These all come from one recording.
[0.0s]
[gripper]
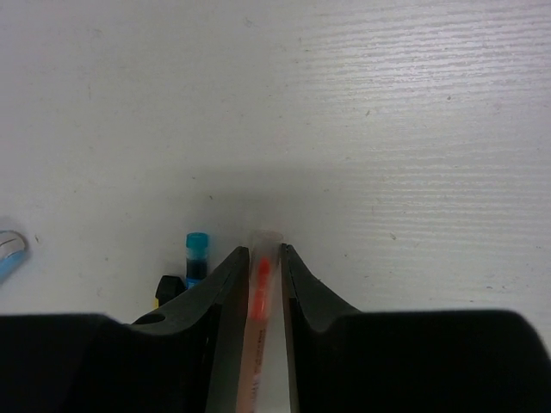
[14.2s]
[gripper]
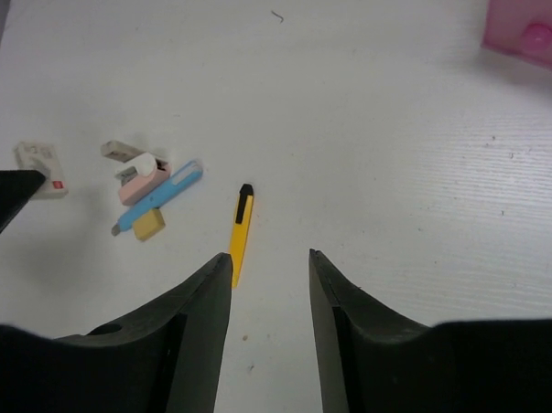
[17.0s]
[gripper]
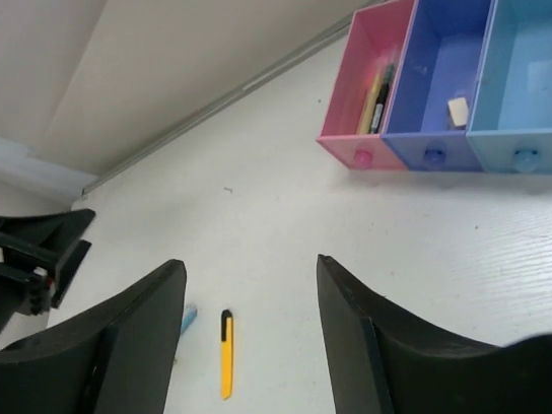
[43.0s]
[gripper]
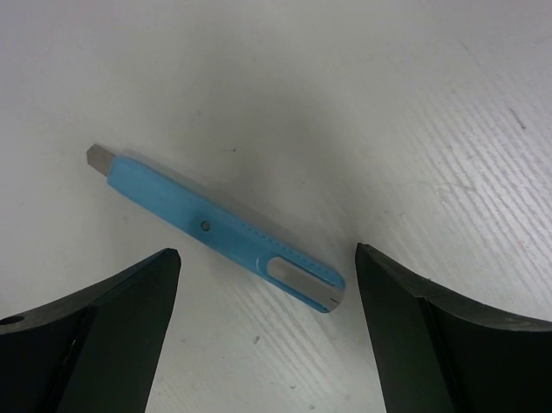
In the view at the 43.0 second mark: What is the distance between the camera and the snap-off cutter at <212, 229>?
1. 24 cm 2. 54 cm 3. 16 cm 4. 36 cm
3
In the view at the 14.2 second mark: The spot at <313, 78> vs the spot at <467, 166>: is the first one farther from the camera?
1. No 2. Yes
2
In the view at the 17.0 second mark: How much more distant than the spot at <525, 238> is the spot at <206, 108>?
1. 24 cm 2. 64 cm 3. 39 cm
3
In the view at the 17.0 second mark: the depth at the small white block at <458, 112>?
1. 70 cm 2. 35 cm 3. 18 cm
2
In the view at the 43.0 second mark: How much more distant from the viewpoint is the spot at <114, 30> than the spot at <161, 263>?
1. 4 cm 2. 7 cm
1
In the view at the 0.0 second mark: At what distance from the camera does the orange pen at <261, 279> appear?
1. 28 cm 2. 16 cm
2
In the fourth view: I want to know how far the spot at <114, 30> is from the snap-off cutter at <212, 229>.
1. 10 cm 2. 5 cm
1
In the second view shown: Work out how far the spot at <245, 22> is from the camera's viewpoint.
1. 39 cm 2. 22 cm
1
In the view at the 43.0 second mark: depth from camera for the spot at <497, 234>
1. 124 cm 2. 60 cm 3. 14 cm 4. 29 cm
3
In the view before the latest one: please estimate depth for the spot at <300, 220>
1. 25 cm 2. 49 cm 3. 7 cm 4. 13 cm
2
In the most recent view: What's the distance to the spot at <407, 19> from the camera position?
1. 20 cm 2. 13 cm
2
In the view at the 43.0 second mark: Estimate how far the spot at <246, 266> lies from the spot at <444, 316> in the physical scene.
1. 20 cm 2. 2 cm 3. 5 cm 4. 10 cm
4
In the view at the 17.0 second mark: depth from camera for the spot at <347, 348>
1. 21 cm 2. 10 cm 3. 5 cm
2
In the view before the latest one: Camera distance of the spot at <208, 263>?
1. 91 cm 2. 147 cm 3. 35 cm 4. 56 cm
4
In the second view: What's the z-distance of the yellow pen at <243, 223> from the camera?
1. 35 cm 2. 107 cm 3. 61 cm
1
